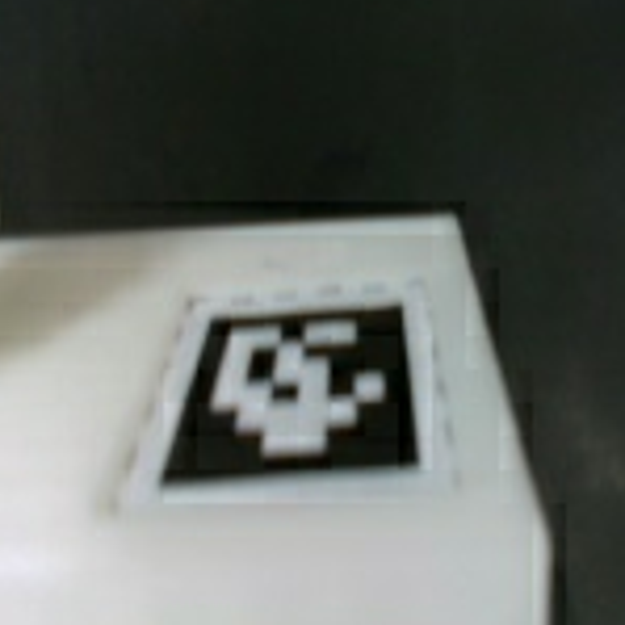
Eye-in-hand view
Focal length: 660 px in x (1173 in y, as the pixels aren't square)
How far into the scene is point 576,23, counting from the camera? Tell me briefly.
In camera coordinates, point 576,23 has a depth of 13.1 cm.

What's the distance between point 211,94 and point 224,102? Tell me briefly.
The estimated distance from point 224,102 to point 211,94 is 0.3 cm.

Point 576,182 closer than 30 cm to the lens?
yes

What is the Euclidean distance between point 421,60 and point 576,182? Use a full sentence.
The direct distance between point 421,60 and point 576,182 works out to 3.7 cm.

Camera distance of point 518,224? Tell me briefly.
Along the camera's viewing axis, point 518,224 is 14.0 cm out.

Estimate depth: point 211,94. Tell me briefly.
Point 211,94 has a depth from the camera of 14.0 cm.

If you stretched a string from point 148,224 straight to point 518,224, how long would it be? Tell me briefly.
The distance from point 148,224 to point 518,224 is 8.0 cm.

